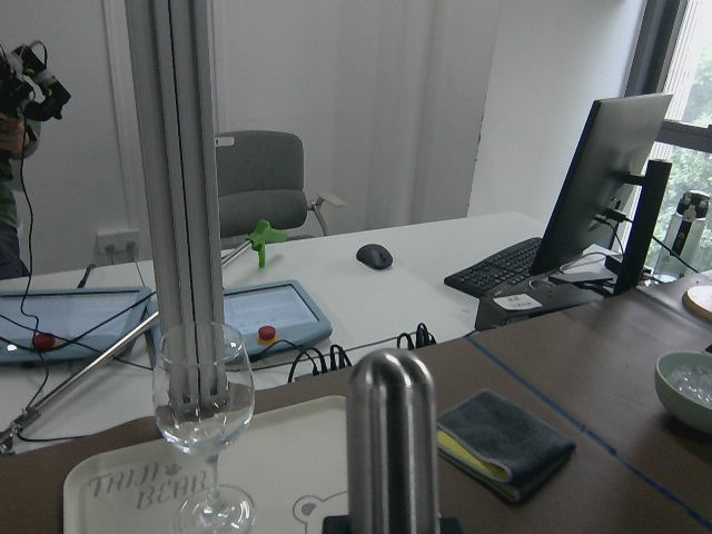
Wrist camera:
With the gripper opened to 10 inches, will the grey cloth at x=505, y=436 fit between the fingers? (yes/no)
Yes.
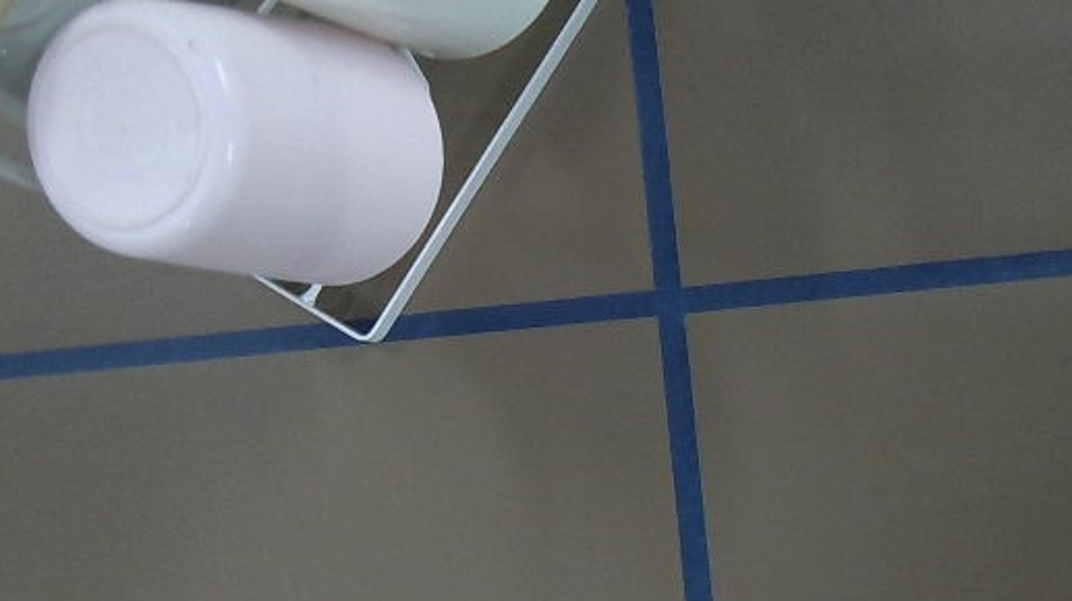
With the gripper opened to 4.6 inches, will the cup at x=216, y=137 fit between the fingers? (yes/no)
Yes.
